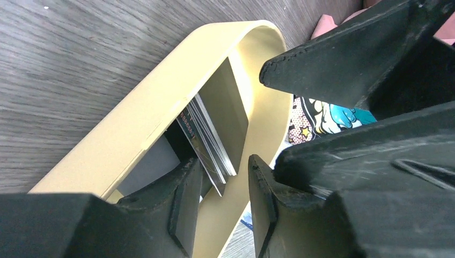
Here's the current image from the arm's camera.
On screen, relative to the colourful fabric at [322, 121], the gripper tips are lower.
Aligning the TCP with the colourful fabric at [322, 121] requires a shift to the right.
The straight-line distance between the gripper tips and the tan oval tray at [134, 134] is 7.1 centimeters.
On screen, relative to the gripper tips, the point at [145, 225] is lower.
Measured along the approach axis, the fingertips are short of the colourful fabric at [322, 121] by 13.6 centimeters.
